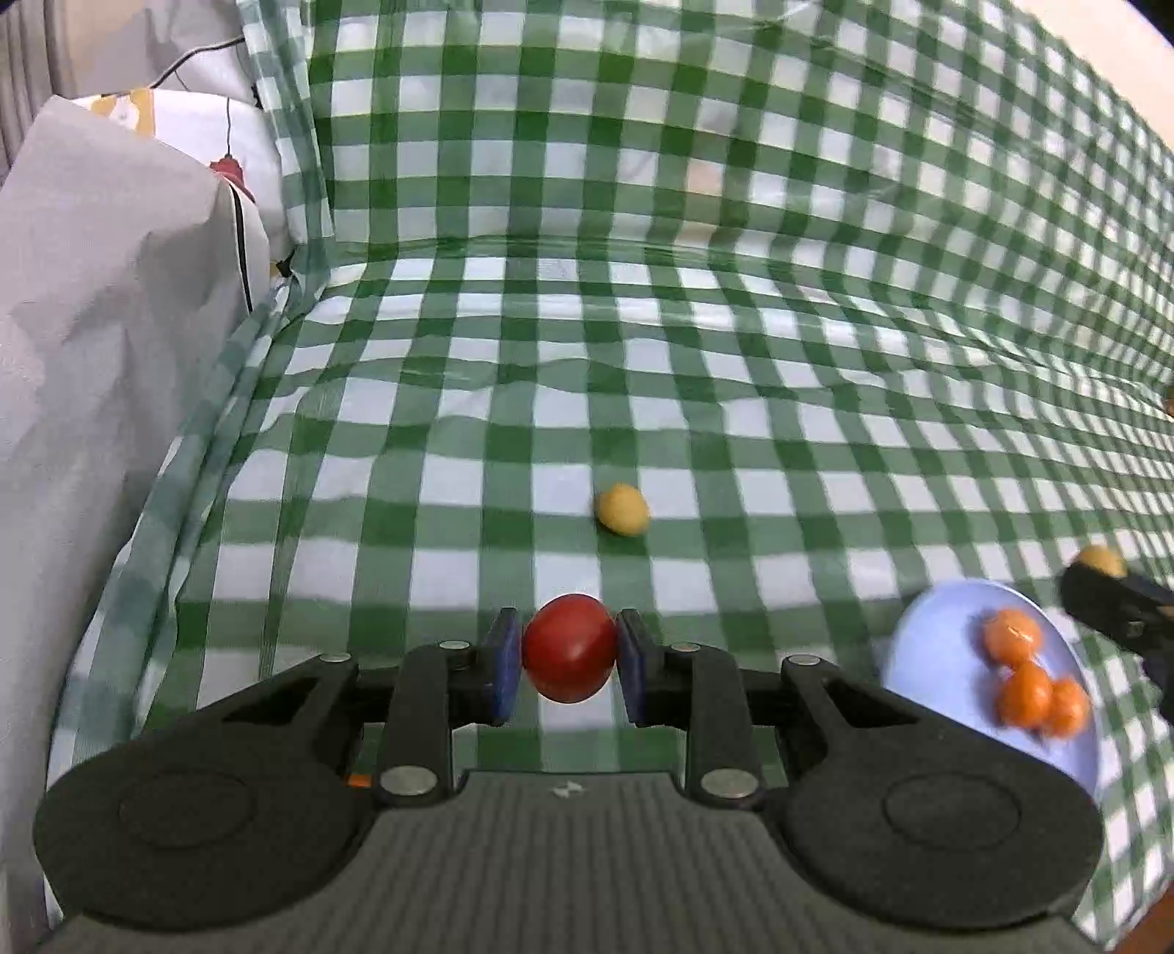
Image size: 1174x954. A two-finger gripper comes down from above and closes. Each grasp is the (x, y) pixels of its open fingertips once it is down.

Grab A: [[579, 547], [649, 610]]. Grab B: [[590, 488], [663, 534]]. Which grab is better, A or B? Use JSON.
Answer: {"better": "B", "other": "misses"}

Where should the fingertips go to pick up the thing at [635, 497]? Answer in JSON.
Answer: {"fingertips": [[577, 503], [666, 531]]}

